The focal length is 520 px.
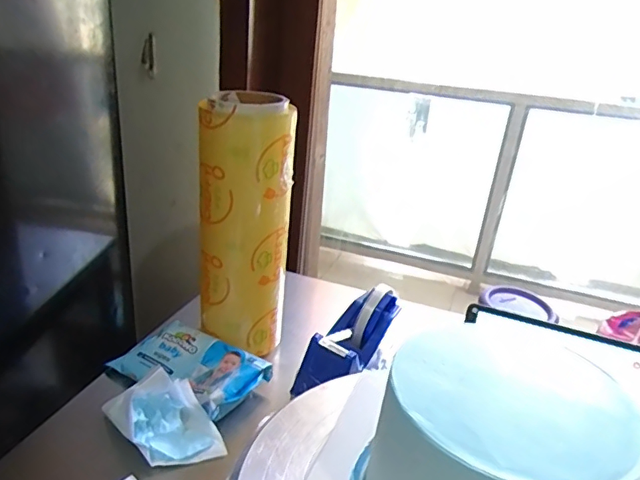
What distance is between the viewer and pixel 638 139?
228.2 cm

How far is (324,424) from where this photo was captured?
0.391 meters

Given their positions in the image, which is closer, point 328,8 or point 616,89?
point 328,8

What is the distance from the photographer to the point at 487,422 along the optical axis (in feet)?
0.854

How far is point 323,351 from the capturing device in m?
0.535

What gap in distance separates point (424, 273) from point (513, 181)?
57.0cm

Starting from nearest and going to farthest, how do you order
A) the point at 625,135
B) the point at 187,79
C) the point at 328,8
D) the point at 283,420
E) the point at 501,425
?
the point at 501,425
the point at 283,420
the point at 187,79
the point at 328,8
the point at 625,135

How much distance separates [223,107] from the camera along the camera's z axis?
1.798 ft

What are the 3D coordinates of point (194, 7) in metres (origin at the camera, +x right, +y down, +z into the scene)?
(-0.217, -0.398, 0.900)

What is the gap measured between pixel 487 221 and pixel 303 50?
1.733m

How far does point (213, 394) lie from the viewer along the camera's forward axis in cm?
54.7

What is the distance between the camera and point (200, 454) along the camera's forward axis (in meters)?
0.505

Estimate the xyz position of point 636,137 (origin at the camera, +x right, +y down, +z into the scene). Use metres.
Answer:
(1.299, -0.420, 2.278)

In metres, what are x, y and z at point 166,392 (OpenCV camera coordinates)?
(-0.155, 0.154, 0.513)

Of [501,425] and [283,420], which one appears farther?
[283,420]

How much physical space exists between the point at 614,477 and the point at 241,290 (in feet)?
1.457

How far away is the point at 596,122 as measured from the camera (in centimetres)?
224.6

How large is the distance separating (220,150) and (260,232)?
0.333ft

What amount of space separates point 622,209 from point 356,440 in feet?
7.783

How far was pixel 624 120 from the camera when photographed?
7.444 ft

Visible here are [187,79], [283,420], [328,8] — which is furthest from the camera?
[328,8]

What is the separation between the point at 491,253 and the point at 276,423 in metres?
2.231
